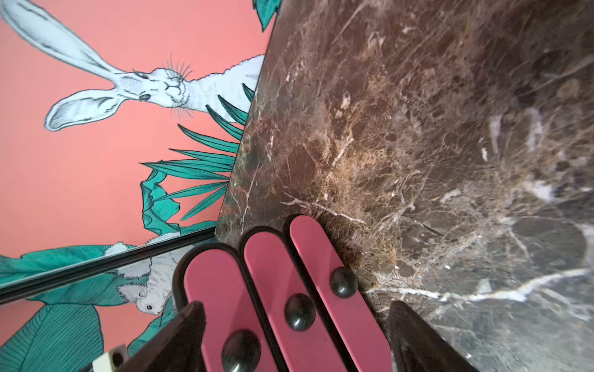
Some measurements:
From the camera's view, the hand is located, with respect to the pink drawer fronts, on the right.
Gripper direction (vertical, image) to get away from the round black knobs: up.
